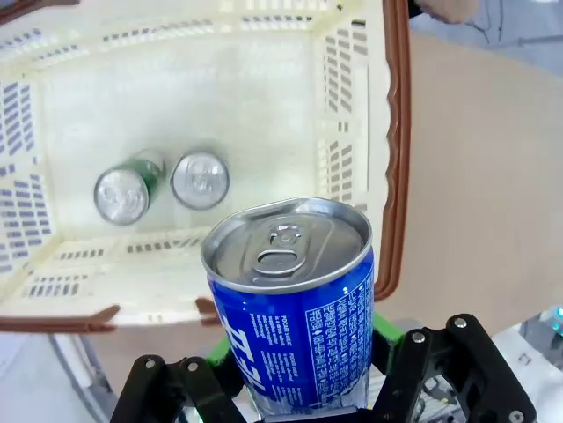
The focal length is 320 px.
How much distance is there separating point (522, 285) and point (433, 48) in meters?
0.56

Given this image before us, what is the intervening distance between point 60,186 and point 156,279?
0.22 metres

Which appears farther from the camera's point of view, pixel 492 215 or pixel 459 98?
pixel 492 215

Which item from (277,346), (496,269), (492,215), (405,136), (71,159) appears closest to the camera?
(277,346)

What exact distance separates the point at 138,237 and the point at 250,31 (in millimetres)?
288

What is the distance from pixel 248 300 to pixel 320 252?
0.084ft

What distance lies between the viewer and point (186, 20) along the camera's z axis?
26.2 cm

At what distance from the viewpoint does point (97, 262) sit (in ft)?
1.01

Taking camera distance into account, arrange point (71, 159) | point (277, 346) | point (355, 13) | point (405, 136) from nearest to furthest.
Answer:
point (277, 346) → point (405, 136) → point (355, 13) → point (71, 159)

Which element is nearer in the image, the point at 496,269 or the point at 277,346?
the point at 277,346

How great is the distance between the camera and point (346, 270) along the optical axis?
8.7 cm

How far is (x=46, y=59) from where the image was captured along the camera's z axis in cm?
27.0

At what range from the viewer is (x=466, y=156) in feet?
1.45

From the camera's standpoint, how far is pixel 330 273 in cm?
8.5

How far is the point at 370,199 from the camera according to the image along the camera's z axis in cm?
24.8

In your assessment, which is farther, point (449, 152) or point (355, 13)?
point (449, 152)

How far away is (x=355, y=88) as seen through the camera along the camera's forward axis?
25.5 centimetres

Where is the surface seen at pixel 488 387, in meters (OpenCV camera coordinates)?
(0.060, 0.049, 0.069)

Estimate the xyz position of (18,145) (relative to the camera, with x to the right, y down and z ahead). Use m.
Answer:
(-0.304, -0.082, 0.273)

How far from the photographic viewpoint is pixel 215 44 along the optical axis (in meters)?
0.34

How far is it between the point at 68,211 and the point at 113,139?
119 mm

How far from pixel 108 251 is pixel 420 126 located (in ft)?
1.45

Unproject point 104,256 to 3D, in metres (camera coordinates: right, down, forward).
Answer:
(-0.200, 0.045, 0.320)
